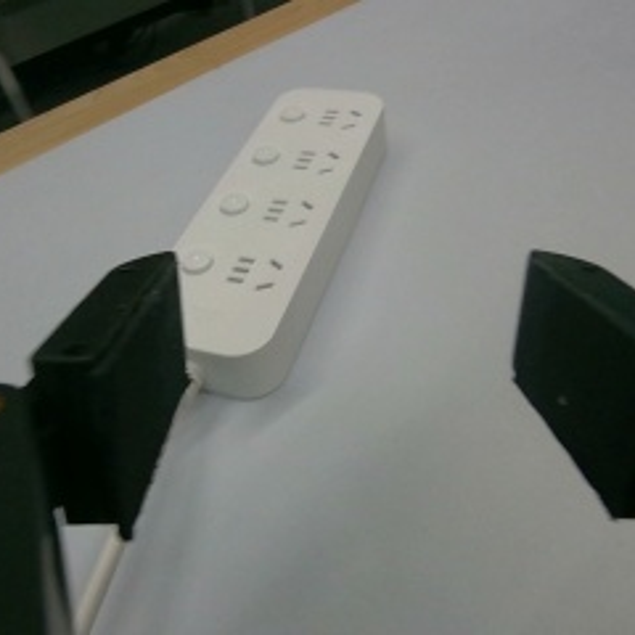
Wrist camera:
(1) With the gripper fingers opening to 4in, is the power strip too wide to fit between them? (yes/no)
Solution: No
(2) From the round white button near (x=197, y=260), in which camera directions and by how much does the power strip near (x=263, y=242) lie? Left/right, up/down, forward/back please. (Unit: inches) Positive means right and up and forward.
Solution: (+1.2, +0.4, +0.2)
